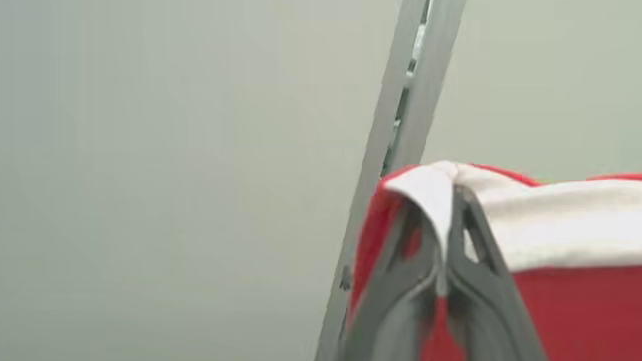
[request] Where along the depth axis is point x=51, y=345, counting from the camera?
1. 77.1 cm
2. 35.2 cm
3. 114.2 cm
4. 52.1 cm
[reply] 4
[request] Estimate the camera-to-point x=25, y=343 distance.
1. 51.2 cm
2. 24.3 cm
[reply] 1
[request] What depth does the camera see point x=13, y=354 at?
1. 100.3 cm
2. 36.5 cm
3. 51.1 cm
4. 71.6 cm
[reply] 3
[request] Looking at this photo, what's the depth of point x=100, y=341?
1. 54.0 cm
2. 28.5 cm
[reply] 1
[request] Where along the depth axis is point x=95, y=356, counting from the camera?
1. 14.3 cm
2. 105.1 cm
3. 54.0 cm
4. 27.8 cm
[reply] 3
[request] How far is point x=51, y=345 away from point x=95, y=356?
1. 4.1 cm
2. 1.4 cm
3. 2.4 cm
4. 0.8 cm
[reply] 1
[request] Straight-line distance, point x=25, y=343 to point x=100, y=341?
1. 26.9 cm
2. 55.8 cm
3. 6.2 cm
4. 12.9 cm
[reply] 3
